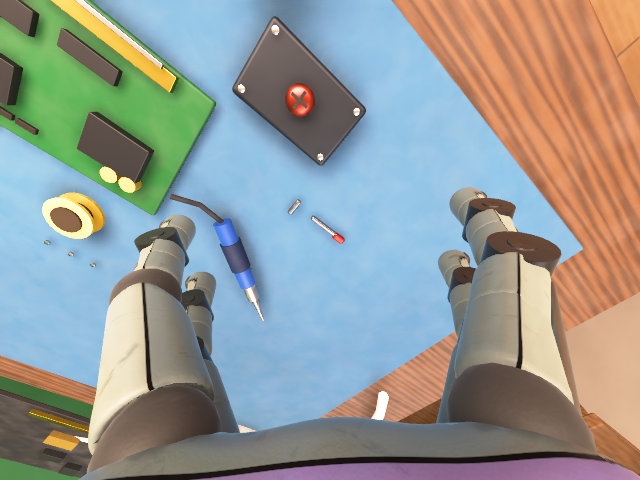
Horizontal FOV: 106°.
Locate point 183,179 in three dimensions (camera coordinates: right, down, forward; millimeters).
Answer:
(-201, -89, 359)

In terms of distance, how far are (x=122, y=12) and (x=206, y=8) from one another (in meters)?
0.093

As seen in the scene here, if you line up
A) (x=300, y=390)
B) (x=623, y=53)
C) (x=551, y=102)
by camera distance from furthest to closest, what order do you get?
1. (x=623, y=53)
2. (x=300, y=390)
3. (x=551, y=102)

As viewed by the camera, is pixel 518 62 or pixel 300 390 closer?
pixel 518 62

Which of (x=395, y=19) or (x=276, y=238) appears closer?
(x=395, y=19)

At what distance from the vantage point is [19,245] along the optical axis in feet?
1.339

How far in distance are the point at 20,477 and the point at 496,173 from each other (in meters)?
2.062

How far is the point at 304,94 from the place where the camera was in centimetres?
27.0

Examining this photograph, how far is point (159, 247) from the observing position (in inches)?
3.65

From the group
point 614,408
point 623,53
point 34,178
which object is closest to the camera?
point 34,178

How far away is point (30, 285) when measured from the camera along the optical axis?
17.68 inches

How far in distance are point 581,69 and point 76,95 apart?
0.627 m

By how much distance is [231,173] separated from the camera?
355 mm

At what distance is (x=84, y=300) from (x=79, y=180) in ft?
0.828

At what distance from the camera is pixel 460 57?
0.299m

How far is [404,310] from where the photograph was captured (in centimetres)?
49.3

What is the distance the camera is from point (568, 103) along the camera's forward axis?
32.5cm

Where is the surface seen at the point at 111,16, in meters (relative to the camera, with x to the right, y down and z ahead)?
(-0.231, -0.247, 0.270)

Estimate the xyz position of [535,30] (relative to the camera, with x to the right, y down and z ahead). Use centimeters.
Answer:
(25.4, -24.7, 28.8)

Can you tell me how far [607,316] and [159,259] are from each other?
6.484ft

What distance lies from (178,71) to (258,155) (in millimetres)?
128

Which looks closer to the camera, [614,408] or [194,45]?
[194,45]

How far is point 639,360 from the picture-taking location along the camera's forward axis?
1102 mm
